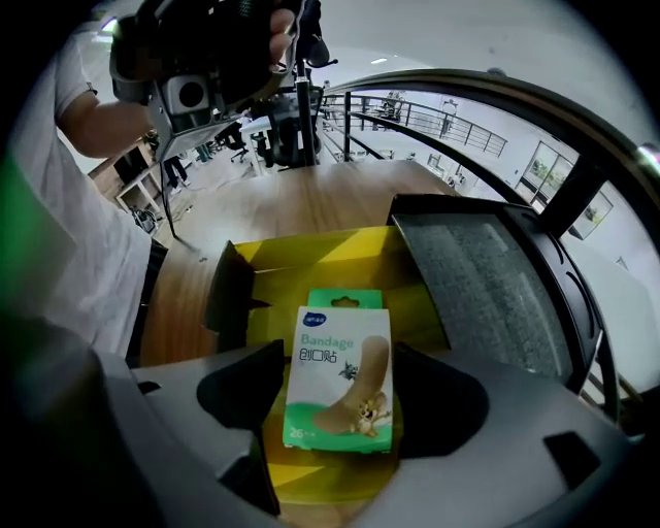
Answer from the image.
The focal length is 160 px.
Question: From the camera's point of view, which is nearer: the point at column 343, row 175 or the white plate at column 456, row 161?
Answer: Not in frame

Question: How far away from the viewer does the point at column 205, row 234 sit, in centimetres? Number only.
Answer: 22.0

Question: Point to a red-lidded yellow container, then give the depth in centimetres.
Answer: Can't see any red-lidded yellow container

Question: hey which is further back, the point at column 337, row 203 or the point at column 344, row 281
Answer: point at column 337, row 203

